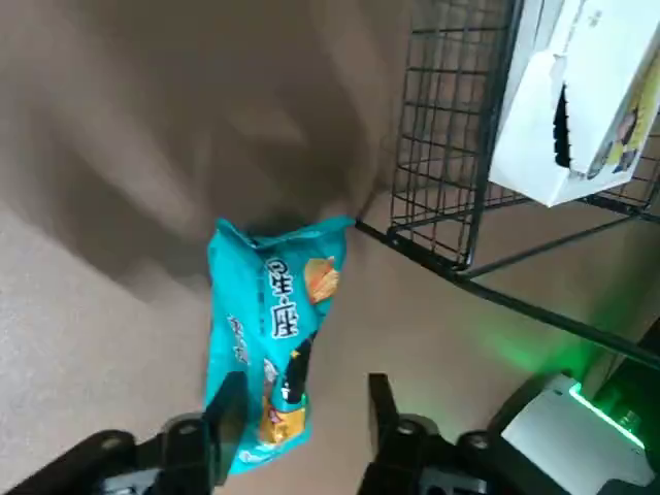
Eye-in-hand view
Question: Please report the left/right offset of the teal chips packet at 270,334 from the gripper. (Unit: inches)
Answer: Left by 0.5in

